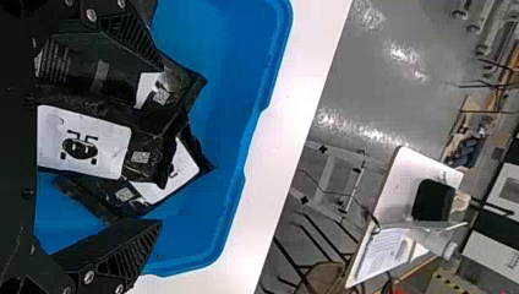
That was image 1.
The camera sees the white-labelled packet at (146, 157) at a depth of 229 millimeters.
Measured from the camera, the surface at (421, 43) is 2382 millimeters away.
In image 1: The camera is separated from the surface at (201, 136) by 339 millimeters.
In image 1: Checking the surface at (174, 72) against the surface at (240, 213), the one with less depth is the surface at (174, 72).
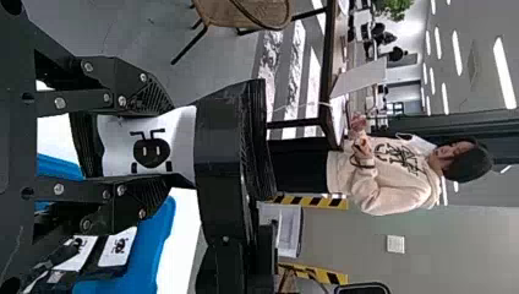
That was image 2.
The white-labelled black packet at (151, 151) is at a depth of 147 millimeters.
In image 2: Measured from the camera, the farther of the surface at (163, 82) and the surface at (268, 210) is the surface at (268, 210).
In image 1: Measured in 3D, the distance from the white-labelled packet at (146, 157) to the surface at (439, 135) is 4186 millimeters.
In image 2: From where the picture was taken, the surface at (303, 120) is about 1288 millimeters away.
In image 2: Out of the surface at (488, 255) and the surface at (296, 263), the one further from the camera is the surface at (296, 263).
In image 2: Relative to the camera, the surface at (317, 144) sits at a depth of 1583 millimeters.
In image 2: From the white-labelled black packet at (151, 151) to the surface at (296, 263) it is 2485 millimeters.
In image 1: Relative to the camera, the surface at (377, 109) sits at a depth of 2255 millimeters.
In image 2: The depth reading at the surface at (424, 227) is 2038 millimeters.
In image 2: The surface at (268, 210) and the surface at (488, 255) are 1651 millimeters apart.
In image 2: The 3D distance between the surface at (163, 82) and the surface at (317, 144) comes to 997 millimeters.
